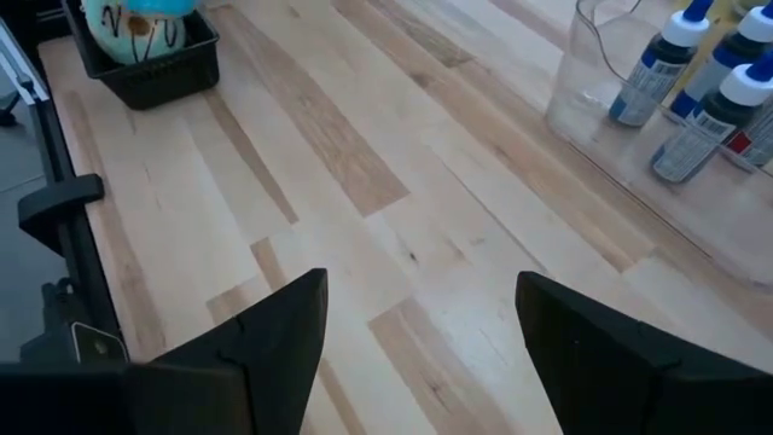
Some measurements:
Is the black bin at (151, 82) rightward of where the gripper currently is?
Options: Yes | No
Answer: No
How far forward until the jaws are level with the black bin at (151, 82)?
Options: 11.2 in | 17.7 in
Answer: 11.2 in
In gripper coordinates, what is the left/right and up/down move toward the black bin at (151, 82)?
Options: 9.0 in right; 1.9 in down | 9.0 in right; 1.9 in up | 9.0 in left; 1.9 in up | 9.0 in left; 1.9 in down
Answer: 9.0 in left; 1.9 in up
